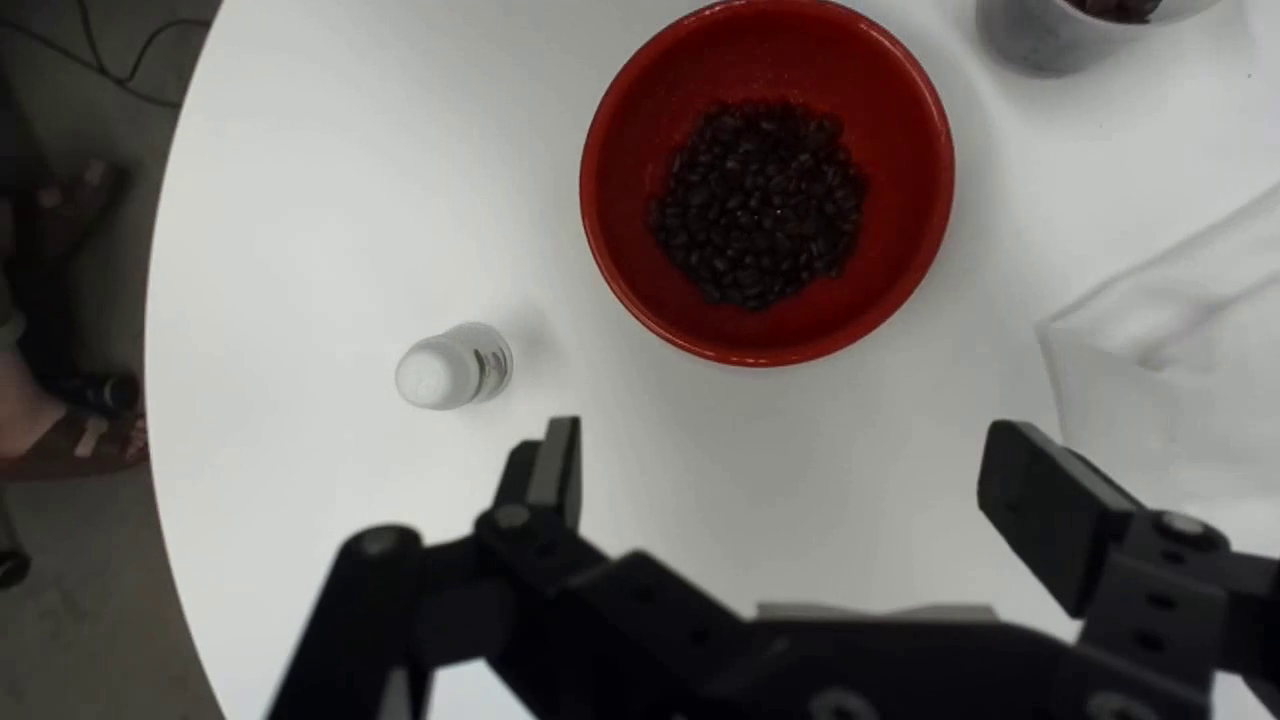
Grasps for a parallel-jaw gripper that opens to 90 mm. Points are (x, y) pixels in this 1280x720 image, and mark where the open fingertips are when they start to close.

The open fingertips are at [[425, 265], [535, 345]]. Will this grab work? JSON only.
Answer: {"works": false, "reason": "misses"}

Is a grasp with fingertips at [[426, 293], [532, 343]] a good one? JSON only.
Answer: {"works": false, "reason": "slips"}

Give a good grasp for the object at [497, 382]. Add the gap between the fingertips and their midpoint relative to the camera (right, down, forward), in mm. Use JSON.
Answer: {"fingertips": [[433, 290], [475, 451]], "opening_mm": 79, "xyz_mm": [-89, 4, 348]}

